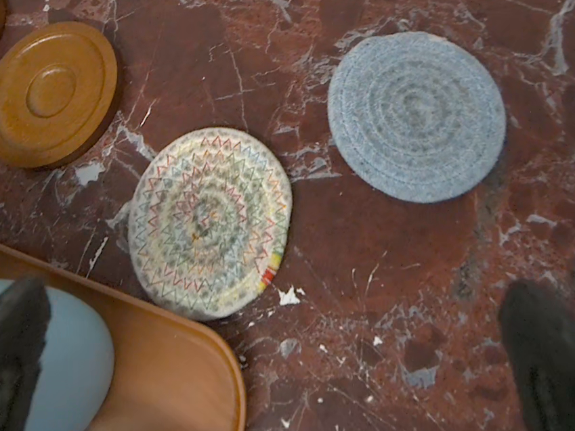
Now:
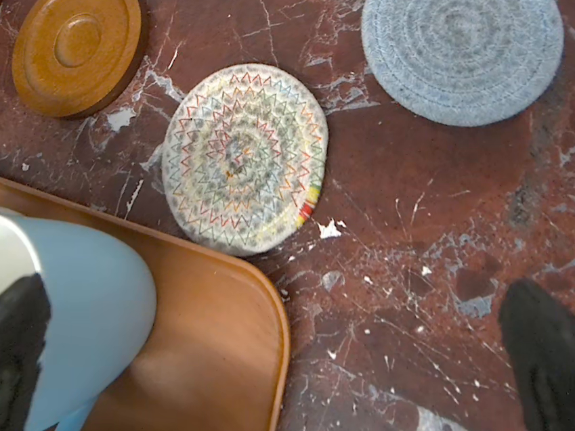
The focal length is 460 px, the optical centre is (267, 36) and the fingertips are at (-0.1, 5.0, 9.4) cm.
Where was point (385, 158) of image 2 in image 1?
[344, 228]
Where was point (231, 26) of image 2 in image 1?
[205, 89]
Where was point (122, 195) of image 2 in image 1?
[85, 252]
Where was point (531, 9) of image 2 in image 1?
[478, 96]
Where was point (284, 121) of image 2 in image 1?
[251, 187]
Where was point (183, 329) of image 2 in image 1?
[139, 395]
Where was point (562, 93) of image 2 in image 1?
[503, 177]
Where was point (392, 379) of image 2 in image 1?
out of view
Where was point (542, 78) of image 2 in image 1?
[486, 162]
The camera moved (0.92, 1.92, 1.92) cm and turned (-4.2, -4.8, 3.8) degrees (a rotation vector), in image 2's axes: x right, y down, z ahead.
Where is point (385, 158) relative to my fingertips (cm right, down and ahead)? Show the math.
Match in image 1: (344, 228)
Lens distortion: small, but non-square pixels can throw off triangulation
Depth ≈ 25.8 cm
Right of the camera ≈ 6.7 cm
Down from the camera ≈ 6.4 cm
From the fingertips = (right, down, depth) - fingertips = (6.7, 6.4, 25.8) - (-0.1, 5.0, 9.4) = (6.8, 1.4, 16.4) cm
Between the fingers? no
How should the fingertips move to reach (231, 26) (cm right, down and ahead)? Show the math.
Match in image 1: (205, 89)
Lens distortion: small, but non-square pixels can throw off triangulation
Depth ≈ 31.7 cm
Right of the camera = (x - centre x) · depth / focal length = (231 - 267) · 31.7 / 460 = -2.5 cm
Down from the camera = (y - centre y) · depth / focal length = (26 - 36) · 31.7 / 460 = -0.7 cm
From the fingertips = (right, down, depth) - fingertips = (-2.5, -0.7, 31.7) - (-0.1, 5.0, 9.4) = (-2.4, -5.7, 22.3) cm
Between the fingers? no
